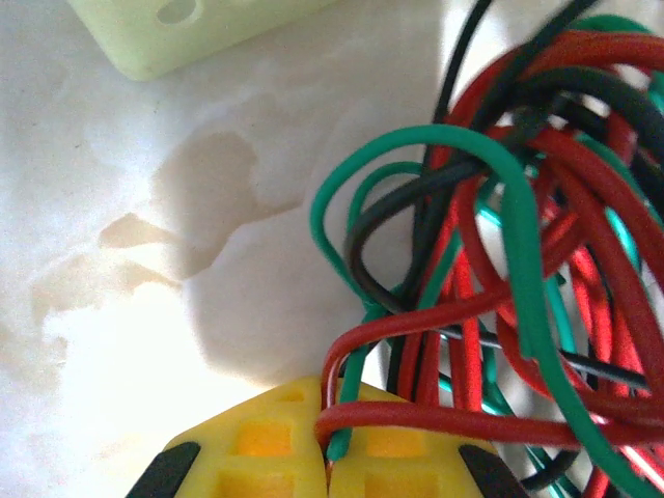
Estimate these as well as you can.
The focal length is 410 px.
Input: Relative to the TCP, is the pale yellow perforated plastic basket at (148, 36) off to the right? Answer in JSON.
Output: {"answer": false}
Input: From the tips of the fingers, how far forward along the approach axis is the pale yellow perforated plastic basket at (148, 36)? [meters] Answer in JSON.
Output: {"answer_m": 0.018}
